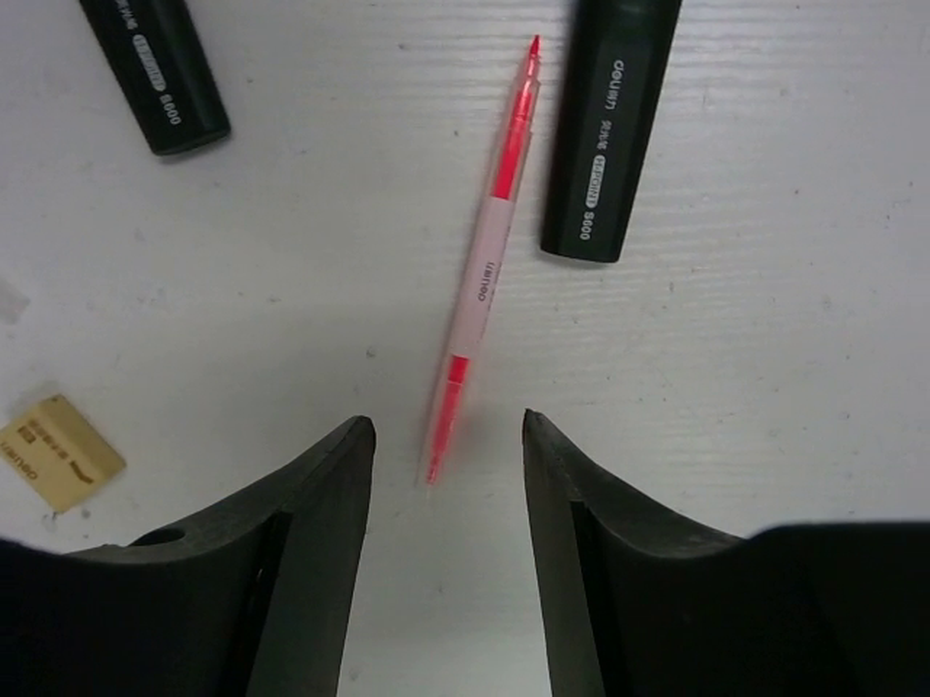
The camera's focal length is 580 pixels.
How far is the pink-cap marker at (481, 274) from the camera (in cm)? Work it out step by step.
True span ≈ 14.0 cm
Opposite edges: (429, 482), (540, 40)
Apparent span = √((540 − 429)² + (482 − 40)²) = 456 px
Depth = focal length × true span / apparent span = 580 × 14.0 / 456 = 17.8 cm
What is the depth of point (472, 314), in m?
0.180
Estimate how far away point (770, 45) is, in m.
0.164
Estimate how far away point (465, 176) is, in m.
0.172
